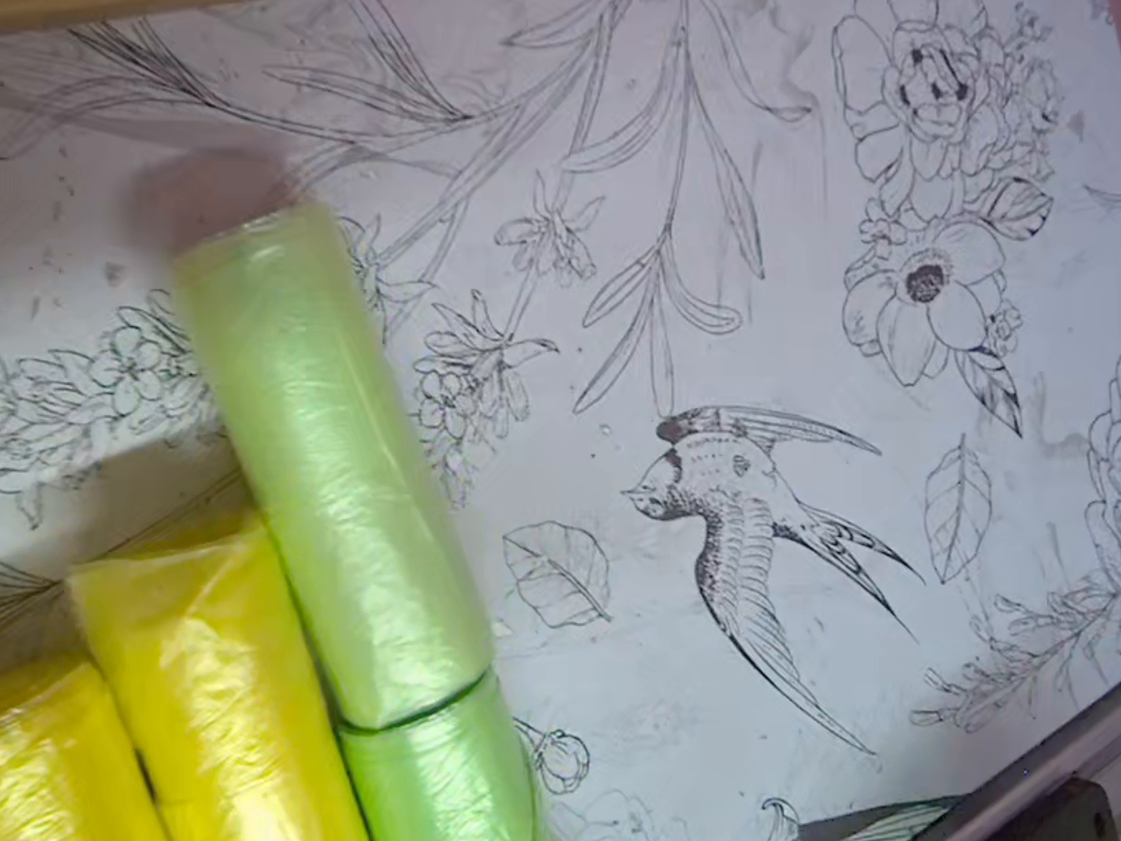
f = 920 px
If every pixel's y were replaced by height minus y, which side would the yellow roll @ (193, 618) land on, right or left?
left
On a centred gripper, which side is a bumper pad against the yellow roll @ (193, 618) least needed, left or right?
right
